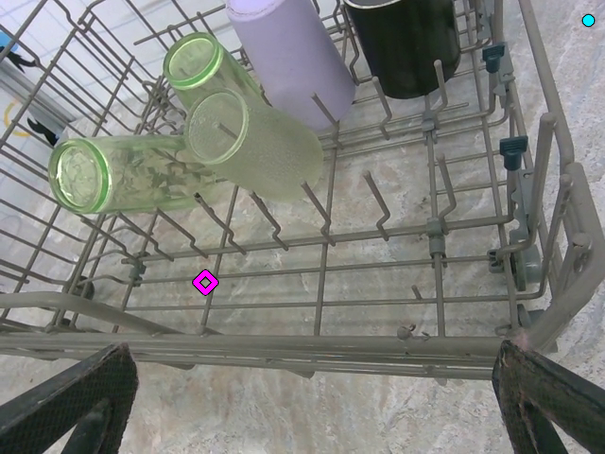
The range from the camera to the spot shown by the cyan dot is 353 millimeters.
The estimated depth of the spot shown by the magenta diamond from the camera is 387 millimeters.
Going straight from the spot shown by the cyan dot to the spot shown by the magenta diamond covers 458 millimeters.
